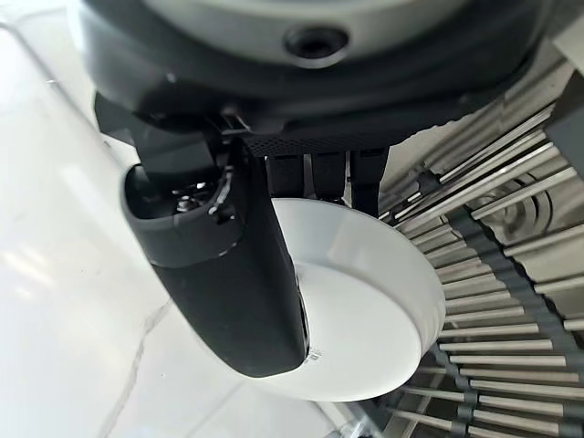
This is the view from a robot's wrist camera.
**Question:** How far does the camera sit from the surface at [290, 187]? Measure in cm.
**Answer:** 14.2 centimetres

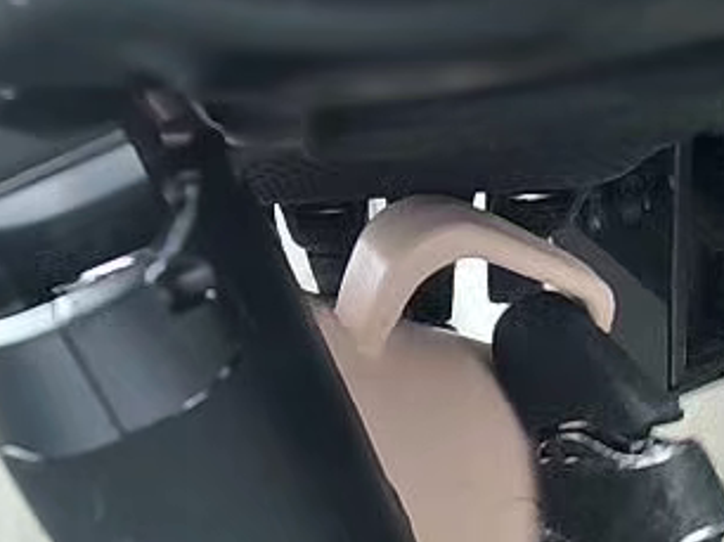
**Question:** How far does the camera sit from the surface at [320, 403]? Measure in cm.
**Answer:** 6.7 centimetres

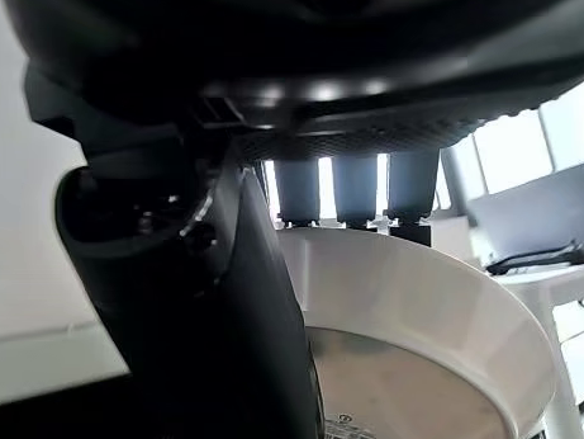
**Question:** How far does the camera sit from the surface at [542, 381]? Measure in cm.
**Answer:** 14.1 centimetres

